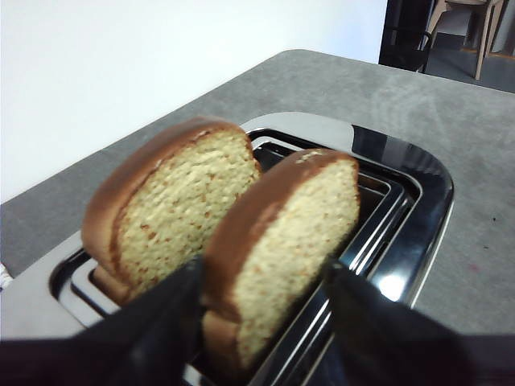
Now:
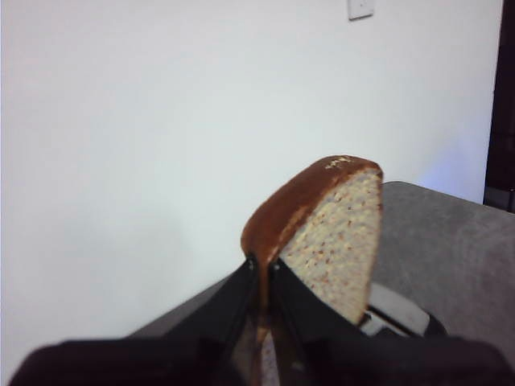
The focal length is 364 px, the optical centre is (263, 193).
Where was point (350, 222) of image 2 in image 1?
moved
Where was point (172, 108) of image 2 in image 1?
out of view
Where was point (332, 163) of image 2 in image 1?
moved
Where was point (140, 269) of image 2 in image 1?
out of view
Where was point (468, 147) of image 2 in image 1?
[366, 24]
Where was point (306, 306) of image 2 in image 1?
on the gripper
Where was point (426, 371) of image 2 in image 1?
on the gripper
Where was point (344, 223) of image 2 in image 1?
moved
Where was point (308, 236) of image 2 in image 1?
moved
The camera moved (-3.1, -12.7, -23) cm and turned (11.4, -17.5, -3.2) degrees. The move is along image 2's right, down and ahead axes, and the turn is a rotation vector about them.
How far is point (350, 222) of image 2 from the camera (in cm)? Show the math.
Match in image 1: it moved, so can't triangulate
Depth by eye ≈ 16.6 cm
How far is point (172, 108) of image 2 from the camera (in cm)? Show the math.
Match in image 1: out of view, so can't triangulate
Depth by eye ≈ 65.2 cm
